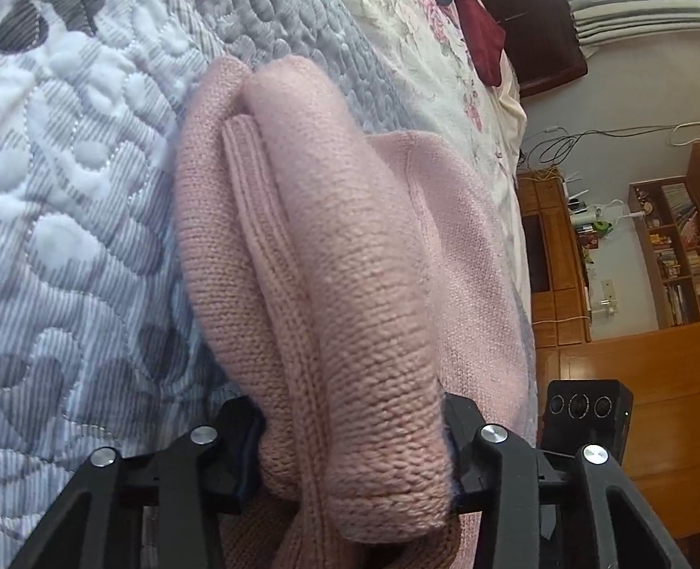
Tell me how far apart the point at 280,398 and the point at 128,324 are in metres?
0.051

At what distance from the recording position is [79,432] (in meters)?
0.066

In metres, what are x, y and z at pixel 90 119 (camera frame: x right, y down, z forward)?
(-0.079, -0.050, 0.078)

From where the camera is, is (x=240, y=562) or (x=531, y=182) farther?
(x=531, y=182)

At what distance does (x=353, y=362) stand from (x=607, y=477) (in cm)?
6.8

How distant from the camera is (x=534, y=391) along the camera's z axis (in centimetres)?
78.6

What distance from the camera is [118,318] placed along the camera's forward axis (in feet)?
0.282

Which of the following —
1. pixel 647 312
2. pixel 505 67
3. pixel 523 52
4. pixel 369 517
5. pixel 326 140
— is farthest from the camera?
pixel 647 312

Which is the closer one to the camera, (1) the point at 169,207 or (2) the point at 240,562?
(2) the point at 240,562

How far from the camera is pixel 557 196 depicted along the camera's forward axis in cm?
197.0

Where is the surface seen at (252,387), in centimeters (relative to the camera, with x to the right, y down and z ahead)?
(-2.5, 2.6, 8.5)

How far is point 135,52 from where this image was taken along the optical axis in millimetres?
90

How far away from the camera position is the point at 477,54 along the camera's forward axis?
0.868 meters

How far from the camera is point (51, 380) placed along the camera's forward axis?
0.205 ft

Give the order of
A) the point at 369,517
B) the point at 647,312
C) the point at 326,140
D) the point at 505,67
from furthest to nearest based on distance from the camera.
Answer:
the point at 647,312 → the point at 505,67 → the point at 326,140 → the point at 369,517

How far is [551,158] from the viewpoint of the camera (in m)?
1.983

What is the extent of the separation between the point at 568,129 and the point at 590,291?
1.144 meters

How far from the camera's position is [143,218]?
0.098 meters

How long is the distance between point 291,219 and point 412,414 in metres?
0.055

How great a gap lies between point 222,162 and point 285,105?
2.6 cm

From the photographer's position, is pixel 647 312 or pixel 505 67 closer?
pixel 505 67

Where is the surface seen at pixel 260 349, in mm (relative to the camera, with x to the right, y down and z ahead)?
(-22, 16, 86)
